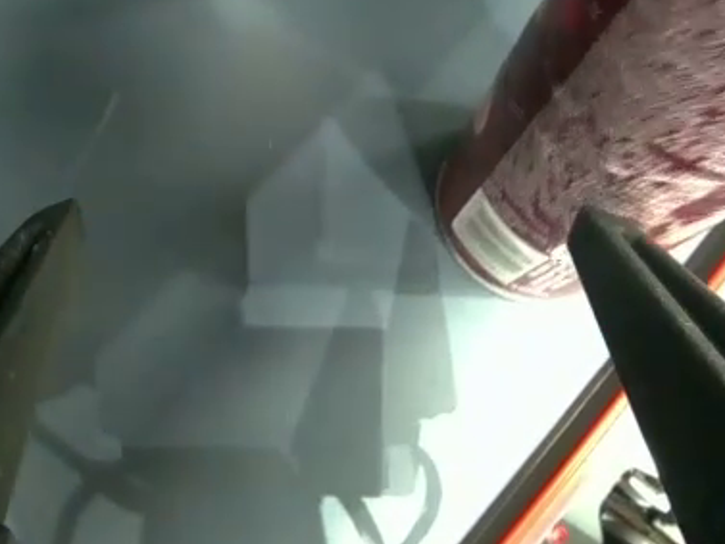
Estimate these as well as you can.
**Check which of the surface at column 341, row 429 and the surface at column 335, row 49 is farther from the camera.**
the surface at column 335, row 49

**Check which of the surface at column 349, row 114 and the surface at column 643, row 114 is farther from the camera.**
the surface at column 349, row 114

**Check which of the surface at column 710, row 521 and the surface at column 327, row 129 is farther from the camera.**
the surface at column 327, row 129

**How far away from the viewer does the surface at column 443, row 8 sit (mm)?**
around 237 millimetres

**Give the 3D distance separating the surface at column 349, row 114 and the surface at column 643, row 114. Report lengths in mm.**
around 125 millimetres

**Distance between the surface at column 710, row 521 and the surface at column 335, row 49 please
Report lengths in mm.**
around 185 millimetres

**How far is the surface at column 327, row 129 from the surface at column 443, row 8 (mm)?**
around 65 millimetres

